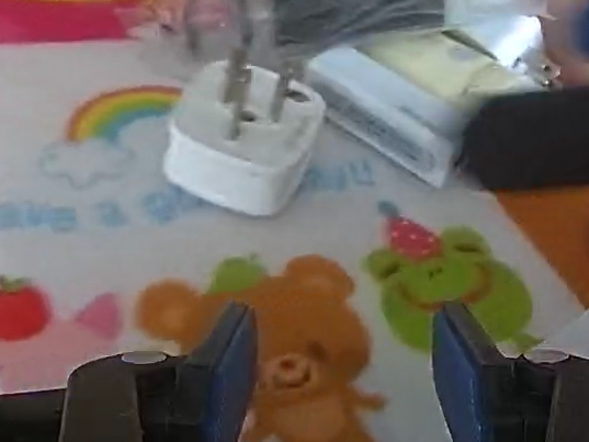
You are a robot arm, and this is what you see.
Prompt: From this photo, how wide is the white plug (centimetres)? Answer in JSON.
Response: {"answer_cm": 4.2}

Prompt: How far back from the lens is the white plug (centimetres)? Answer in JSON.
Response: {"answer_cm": 23.2}

